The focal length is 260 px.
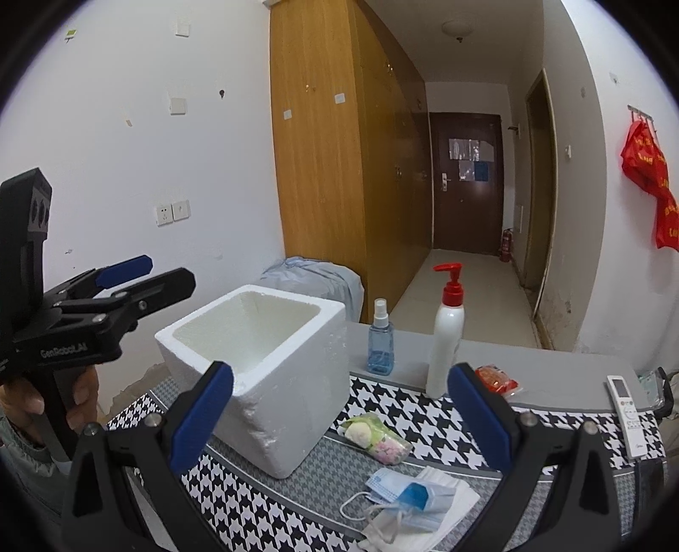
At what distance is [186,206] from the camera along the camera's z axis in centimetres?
102.8

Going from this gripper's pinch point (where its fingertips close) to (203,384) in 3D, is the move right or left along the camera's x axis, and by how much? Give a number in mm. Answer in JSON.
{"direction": "left", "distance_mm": 54}

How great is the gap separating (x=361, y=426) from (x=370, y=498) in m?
0.093

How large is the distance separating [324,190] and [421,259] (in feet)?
6.385

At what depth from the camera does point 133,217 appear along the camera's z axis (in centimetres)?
80.2

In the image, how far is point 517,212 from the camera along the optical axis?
2.646 m

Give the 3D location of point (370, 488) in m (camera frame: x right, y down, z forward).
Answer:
(0.034, 0.225, 0.230)

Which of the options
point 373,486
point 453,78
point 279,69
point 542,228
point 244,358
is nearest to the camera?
point 373,486

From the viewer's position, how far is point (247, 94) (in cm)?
114.6

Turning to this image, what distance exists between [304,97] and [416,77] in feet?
6.894

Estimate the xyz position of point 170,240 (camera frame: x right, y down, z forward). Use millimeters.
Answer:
(-770, -223, 991)

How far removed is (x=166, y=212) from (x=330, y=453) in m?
1.151

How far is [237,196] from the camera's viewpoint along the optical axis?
1.294m

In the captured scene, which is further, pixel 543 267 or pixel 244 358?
pixel 543 267

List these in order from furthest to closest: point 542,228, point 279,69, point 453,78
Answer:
point 453,78 → point 542,228 → point 279,69

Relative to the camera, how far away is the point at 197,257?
1.139 metres

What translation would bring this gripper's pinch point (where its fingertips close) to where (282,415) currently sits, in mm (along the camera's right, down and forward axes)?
(-56, 84, 94)

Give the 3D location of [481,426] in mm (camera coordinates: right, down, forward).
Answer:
(50, 48, 72)

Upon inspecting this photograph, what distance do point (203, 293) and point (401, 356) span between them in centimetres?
110.5

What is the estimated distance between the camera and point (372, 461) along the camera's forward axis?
26.6 centimetres

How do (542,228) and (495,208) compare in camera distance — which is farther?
(495,208)

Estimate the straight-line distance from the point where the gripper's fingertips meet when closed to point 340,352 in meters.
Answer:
0.187

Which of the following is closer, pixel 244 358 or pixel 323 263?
pixel 244 358

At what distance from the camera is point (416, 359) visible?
1.442ft

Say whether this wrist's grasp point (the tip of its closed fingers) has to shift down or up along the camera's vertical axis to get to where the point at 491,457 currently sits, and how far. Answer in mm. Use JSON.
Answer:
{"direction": "down", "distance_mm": 19}

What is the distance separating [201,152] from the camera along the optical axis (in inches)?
40.34

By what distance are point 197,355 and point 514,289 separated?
9.368ft
